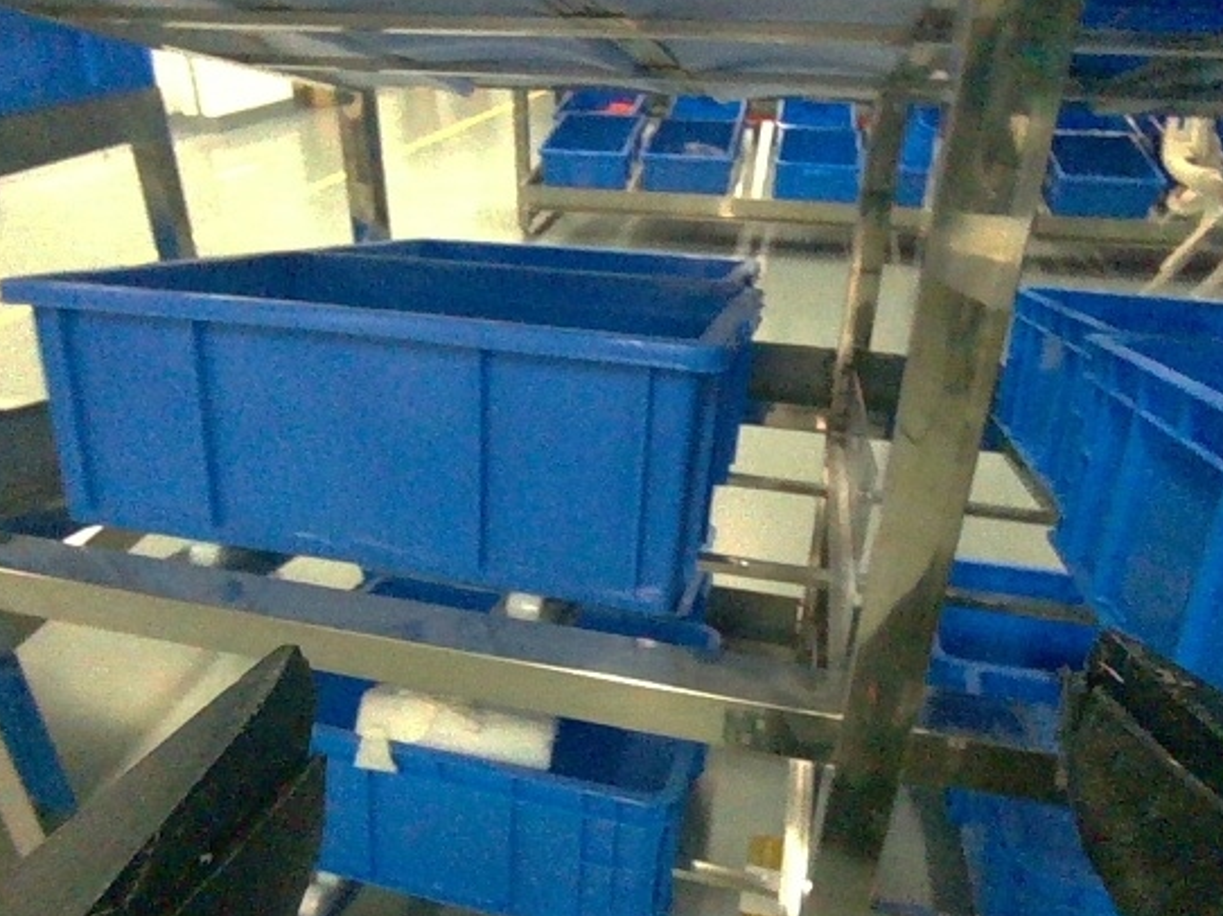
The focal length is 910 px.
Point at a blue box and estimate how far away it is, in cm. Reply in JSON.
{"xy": [499, 425], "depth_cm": 54.5}
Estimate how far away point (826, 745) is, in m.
0.505
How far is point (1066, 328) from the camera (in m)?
0.848
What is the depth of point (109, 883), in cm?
6.8
